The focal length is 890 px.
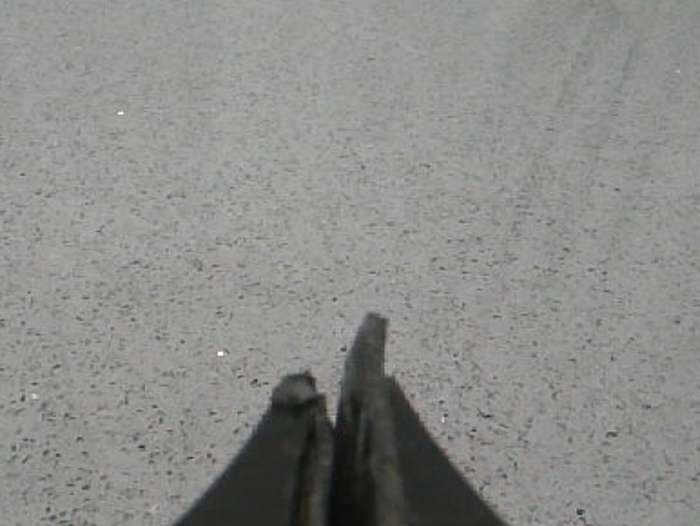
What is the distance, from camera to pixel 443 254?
42.9 cm

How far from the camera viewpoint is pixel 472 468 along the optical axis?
32.1 centimetres

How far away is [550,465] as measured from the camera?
325 mm

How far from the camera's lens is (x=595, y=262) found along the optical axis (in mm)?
430

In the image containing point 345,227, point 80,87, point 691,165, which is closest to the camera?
point 345,227

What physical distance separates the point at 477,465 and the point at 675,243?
18.9cm

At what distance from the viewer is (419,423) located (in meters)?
0.104

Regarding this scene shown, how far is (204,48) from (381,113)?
148 mm

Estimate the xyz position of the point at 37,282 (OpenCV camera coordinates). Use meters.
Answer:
(-0.138, 0.008, 0.394)

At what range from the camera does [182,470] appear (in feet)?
1.027

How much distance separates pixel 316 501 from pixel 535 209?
38.7cm

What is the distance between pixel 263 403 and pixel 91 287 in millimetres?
105

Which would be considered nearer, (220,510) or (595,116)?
(220,510)

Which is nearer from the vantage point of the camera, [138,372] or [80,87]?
[138,372]

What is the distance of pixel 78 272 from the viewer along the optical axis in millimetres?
401

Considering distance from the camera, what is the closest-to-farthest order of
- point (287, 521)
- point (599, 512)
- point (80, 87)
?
point (287, 521) → point (599, 512) → point (80, 87)

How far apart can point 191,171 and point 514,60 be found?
0.268m

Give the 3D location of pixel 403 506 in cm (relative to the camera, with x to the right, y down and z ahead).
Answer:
(0.5, 2.3, 8.4)

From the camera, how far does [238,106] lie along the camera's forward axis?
545 millimetres

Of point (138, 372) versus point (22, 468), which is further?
point (138, 372)

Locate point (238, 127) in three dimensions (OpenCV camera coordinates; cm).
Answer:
(-6.6, -8.0, 52.3)

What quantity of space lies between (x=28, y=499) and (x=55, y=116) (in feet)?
0.928

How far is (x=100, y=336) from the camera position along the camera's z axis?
367 millimetres
